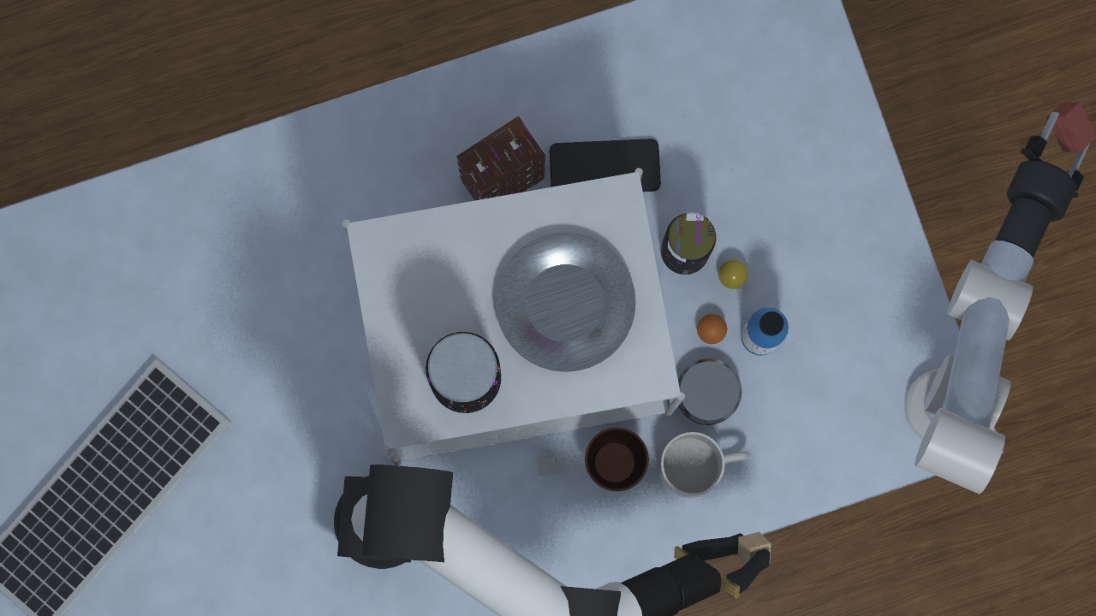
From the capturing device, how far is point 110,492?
3143 mm

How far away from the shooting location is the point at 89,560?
10.276 feet

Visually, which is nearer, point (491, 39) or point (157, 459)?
point (157, 459)

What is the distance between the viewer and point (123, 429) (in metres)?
3.152

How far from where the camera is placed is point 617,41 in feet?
10.614

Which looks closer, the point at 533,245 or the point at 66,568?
the point at 533,245

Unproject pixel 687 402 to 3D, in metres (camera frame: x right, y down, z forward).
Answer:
(0.181, 0.123, 3.144)

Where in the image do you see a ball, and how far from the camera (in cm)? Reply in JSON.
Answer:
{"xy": [733, 274], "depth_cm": 315.9}

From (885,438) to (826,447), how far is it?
7.9 centimetres

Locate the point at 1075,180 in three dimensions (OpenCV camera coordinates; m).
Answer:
(0.675, -0.163, 3.097)

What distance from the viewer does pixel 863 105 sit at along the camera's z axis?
3227 mm

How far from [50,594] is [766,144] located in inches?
43.54

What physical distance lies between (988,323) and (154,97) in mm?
1763

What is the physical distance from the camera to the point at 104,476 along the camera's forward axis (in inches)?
123.82

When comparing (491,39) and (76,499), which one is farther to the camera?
(491,39)

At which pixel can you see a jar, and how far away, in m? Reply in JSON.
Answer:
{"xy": [687, 243], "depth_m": 3.059}

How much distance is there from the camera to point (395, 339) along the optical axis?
9.548 feet

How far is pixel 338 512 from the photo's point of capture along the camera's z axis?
3.124m

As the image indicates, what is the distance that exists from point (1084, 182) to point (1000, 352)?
1.308m
